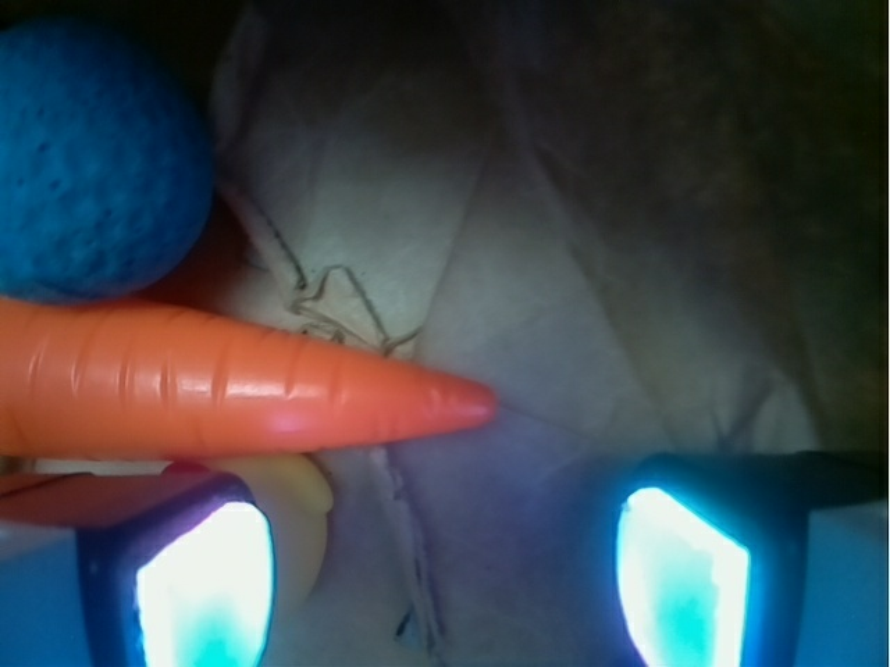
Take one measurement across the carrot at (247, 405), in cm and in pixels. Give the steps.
Physical size: about 1.9 cm
Edge pixels: (247, 324), (247, 453)
Size in pixels = 453 - 324 = 129 px
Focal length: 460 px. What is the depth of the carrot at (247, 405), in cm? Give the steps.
Depth = focal length * physical size / size in pixels = 460 * 1.9 / 129 = 6.8 cm
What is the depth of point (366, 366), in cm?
6.8
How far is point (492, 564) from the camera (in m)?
0.083
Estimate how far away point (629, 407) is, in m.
0.084
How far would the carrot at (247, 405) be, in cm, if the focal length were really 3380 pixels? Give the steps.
Depth = focal length * physical size / size in pixels = 3380 * 1.9 / 129 = 49.8 cm
